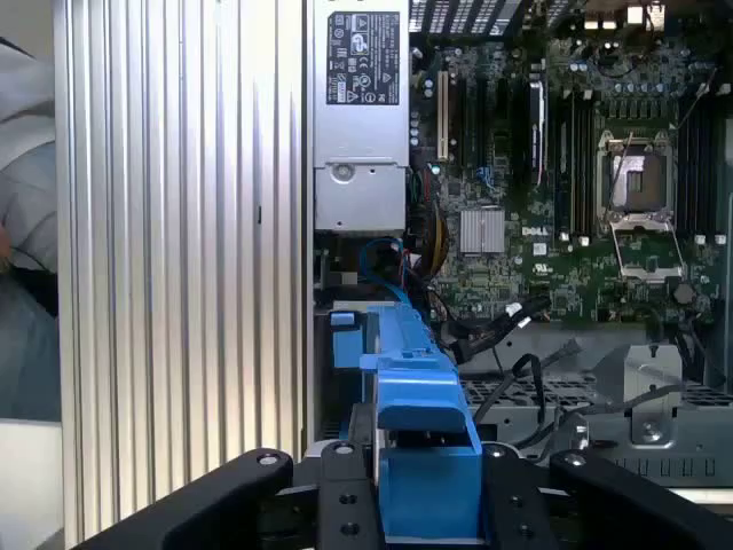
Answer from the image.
Is the point at column 535, row 91 at less than 65 cm from the camera?
yes
For this image, is the point at column 182, row 347 less than 30 cm away from the camera?
no
What distance separates the point at column 645, row 46 from the camera, in cm?
The point at column 645, row 46 sits about 43.8 cm away.
Please tell me the depth of the point at column 397, row 33 as seen from the camera. I need it in cm.
I'd say 31.0 cm.
Checking: how far is the point at column 487, row 485 from my camera right now, in cm?
Maybe 9.7 cm.
At what distance from the camera does the point at column 434, row 287 appear, in cm?
45.9 cm or so.
